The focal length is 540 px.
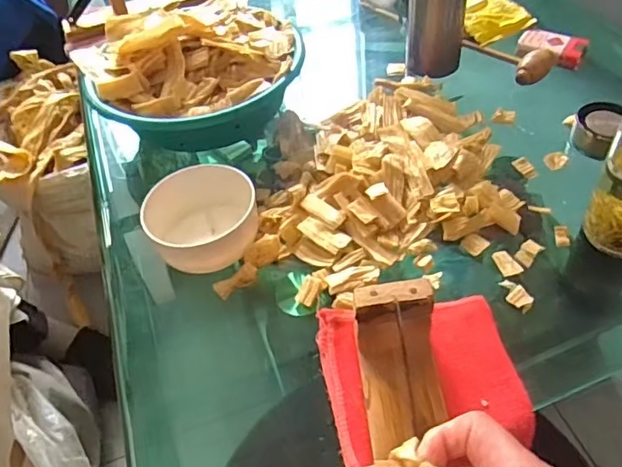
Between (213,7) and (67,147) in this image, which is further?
(67,147)

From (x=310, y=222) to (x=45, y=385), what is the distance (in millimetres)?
476

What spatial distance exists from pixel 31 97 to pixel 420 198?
0.763 metres

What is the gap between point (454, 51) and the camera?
2.279 ft

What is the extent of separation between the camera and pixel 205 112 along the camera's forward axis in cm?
59.6

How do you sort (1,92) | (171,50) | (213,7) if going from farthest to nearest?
1. (1,92)
2. (213,7)
3. (171,50)

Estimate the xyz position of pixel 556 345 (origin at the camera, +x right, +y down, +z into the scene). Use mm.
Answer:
(352, 159, 773)

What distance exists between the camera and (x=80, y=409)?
0.786 m

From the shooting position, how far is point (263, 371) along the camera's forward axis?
3.485 feet

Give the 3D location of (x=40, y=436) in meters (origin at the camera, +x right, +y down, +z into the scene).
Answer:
(-0.319, 0.237, 0.675)

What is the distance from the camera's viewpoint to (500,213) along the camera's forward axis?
0.541m

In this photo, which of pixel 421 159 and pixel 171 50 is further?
pixel 171 50

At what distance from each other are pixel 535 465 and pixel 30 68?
105.6 cm

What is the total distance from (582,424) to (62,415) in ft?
2.487

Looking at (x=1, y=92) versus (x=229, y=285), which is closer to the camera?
(x=229, y=285)

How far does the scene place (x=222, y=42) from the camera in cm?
63.1

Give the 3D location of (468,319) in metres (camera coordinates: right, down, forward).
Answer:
(0.139, 0.075, 0.480)

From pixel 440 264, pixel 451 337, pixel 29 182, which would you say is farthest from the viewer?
pixel 29 182

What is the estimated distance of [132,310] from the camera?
3.271 feet

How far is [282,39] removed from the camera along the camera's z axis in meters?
0.654

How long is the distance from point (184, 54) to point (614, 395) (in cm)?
82.4

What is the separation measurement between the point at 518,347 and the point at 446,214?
36.1 centimetres

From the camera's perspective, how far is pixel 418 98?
2.168 ft
